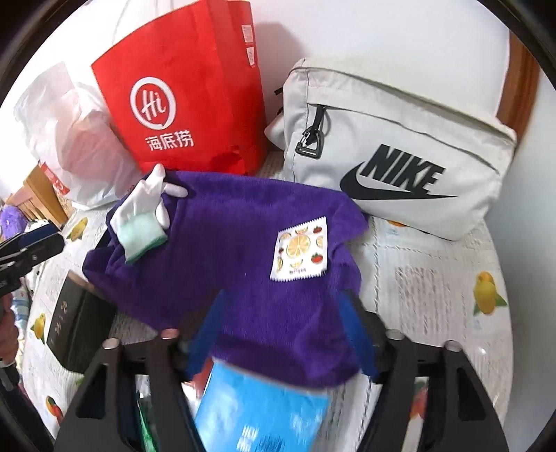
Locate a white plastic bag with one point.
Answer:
(63,139)

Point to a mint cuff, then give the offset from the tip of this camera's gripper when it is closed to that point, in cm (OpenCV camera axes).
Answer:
[142,216], offset (-20.0, -6.6, 12.8)

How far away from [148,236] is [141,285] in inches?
2.60

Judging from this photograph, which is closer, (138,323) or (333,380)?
(333,380)

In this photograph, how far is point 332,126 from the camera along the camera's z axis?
0.692 ft

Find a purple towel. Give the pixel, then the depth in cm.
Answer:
(236, 257), 24.1 cm

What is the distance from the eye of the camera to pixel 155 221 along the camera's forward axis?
0.858ft

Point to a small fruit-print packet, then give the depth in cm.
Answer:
(301, 251), 22.1 cm

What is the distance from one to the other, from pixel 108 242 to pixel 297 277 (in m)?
0.29

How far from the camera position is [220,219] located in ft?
0.90

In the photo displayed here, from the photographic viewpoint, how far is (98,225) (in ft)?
1.00

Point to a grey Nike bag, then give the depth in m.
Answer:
(389,153), 0.195 m

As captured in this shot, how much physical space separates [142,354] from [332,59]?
29.8 centimetres

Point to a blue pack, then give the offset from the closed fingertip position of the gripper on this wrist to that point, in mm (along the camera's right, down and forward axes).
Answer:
(261,410), offset (-15, 80, -22)

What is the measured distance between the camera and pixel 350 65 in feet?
0.56

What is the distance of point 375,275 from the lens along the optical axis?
0.22m

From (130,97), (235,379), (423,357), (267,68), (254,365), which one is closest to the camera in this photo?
(423,357)

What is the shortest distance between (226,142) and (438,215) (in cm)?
28.3

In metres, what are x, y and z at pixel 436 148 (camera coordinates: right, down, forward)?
(0.167, -0.096, 0.173)

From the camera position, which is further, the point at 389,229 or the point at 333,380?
the point at 389,229

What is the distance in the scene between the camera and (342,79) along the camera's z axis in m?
0.18

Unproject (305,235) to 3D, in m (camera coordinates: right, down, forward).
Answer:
(0.025, -0.001, 0.229)

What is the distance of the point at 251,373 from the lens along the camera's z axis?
12.8cm
